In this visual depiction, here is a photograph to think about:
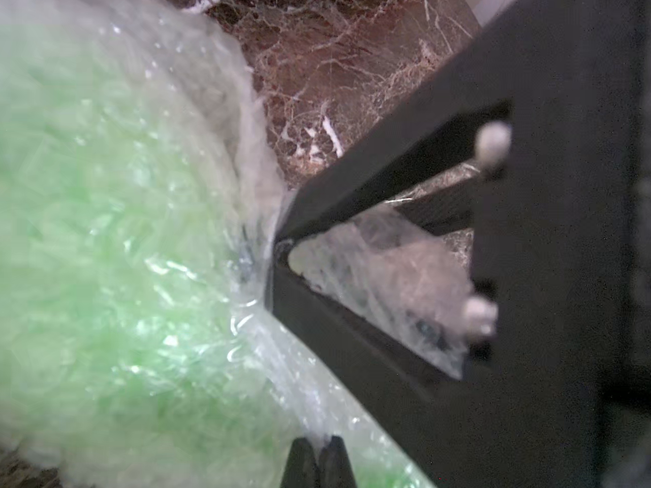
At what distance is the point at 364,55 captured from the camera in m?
0.250

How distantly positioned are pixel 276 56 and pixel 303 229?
0.171m

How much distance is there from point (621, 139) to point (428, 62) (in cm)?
28.3

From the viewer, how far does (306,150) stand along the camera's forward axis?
201 millimetres

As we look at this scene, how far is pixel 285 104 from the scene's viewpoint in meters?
0.204

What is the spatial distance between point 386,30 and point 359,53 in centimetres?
4.3

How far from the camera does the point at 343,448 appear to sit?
3.24 inches

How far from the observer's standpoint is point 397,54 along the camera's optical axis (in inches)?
10.57

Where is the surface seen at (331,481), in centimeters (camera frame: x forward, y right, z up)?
(7.4, 0.1, -5.0)

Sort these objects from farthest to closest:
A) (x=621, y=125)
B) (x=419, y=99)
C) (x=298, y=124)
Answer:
(x=298, y=124) > (x=419, y=99) > (x=621, y=125)

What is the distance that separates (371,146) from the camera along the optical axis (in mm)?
65

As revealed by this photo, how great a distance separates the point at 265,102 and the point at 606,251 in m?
0.190

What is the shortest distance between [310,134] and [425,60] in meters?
0.140

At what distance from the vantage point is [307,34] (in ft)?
0.754

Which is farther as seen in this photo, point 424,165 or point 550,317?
point 424,165

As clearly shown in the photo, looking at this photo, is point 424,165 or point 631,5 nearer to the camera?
point 631,5

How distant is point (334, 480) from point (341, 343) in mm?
35

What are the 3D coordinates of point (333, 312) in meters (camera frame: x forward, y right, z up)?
(0.066, 0.001, -0.012)

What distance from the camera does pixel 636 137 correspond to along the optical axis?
3.5cm

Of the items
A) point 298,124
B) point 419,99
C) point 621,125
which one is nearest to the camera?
point 621,125

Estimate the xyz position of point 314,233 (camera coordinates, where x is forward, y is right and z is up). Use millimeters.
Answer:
(78, -3, 2)

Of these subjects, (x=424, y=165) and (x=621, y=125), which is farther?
(x=424, y=165)

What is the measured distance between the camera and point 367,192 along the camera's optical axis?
6.7 cm
